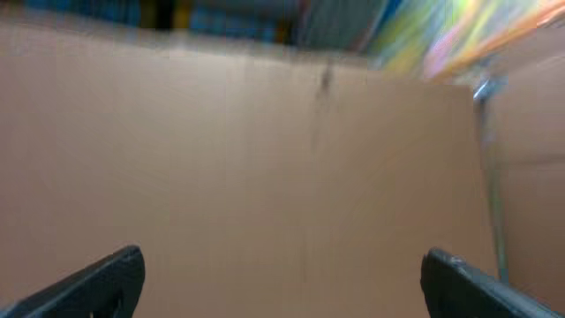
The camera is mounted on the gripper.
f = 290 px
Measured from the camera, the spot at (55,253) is 532 mm away.
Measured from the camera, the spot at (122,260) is 83 mm away.
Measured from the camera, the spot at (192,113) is 663 mm away.
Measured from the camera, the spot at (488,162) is 964 mm away.
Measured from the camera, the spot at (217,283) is 620 mm away.
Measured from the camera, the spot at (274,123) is 726 mm away.
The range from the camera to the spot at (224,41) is 2991 mm.
